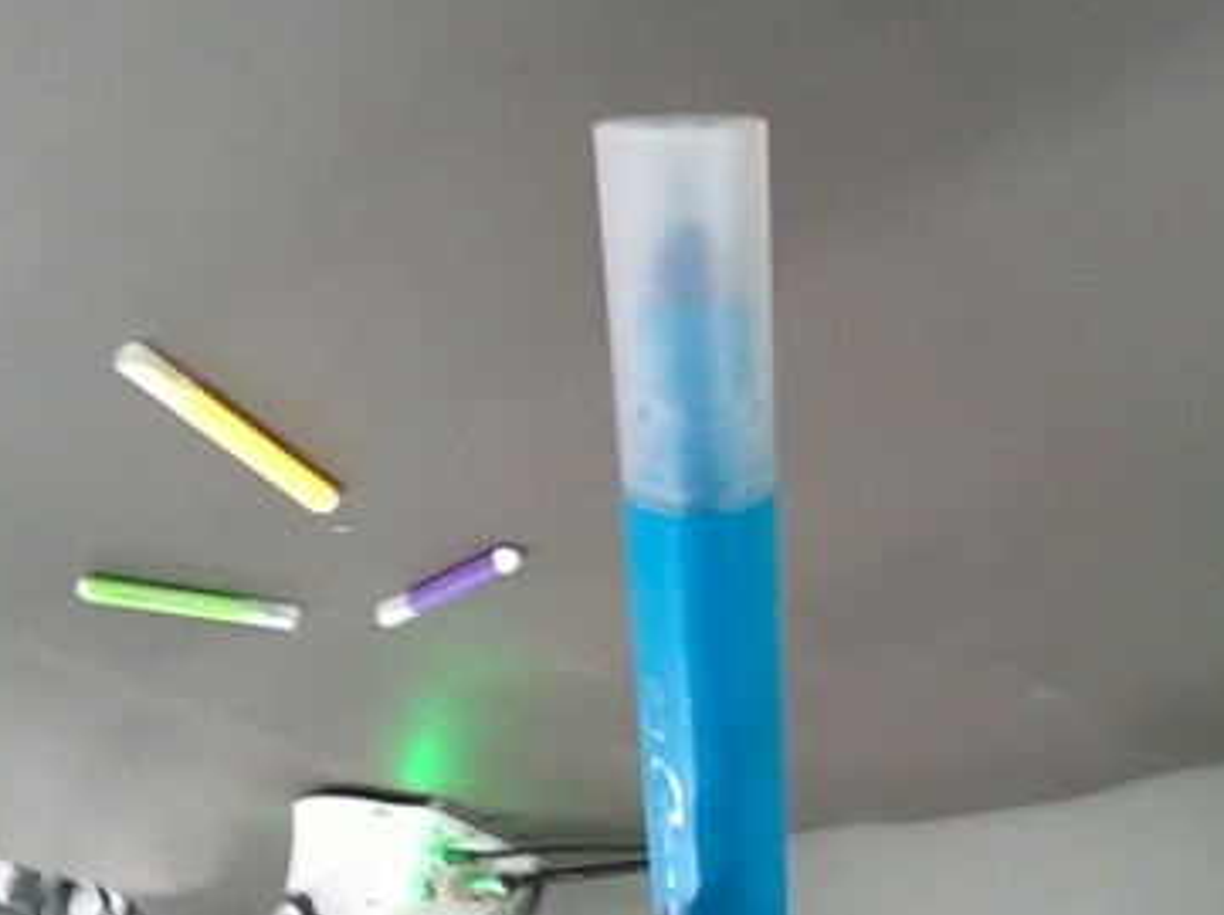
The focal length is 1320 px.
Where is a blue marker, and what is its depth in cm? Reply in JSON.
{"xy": [686, 208], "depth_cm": 11.5}
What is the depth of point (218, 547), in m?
0.756
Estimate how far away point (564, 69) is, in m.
0.425
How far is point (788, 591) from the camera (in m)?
0.736
